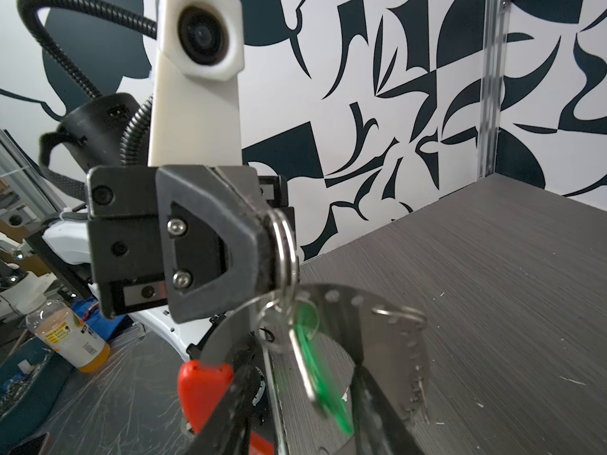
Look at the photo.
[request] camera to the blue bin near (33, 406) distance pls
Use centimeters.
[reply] From the viewpoint of this photo, the blue bin near (33, 406) is 51 cm away.
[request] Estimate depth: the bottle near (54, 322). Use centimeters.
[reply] The depth of the bottle near (54, 322) is 53 cm.
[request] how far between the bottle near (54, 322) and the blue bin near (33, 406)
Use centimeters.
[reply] Measured in 3D, the distance from the bottle near (54, 322) to the blue bin near (33, 406) is 15 cm.
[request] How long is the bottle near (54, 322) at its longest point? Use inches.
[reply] Lengthwise, the bottle near (54, 322) comes in at around 7 in.
